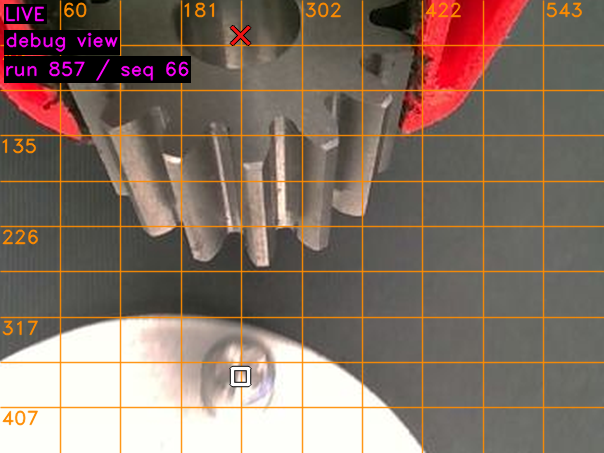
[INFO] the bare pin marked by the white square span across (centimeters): 1.7
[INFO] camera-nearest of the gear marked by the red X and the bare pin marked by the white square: gear
